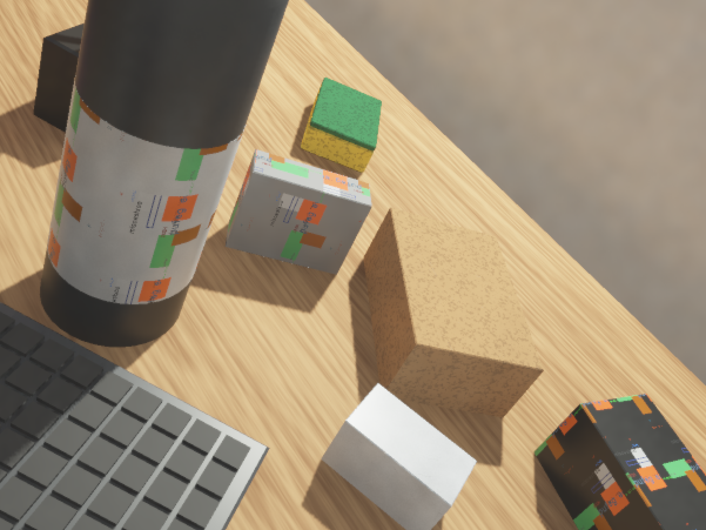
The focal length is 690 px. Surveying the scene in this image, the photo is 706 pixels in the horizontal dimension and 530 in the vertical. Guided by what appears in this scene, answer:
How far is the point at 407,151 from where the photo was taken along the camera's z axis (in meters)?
0.761

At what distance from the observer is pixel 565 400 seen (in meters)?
0.559

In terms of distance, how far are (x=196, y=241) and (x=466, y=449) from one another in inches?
9.24

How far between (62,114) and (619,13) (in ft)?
1.932

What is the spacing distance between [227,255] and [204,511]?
0.216 m

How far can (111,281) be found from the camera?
15.55 inches

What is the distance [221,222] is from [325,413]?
0.185 metres

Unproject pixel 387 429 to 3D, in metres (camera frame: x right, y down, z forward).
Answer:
(0.020, 0.098, 0.412)

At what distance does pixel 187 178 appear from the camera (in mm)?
357

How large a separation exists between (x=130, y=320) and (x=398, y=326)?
6.97 inches

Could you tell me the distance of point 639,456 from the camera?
1.470ft

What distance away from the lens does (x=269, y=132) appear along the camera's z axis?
679 mm

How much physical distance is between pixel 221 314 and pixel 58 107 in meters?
0.220

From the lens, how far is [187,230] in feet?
1.273

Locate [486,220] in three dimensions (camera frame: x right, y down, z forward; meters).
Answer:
(0.142, -0.047, 0.719)

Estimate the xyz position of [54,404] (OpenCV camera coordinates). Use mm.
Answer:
(-157, 73, 374)

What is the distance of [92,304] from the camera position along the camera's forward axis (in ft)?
1.339

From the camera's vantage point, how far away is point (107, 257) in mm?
384
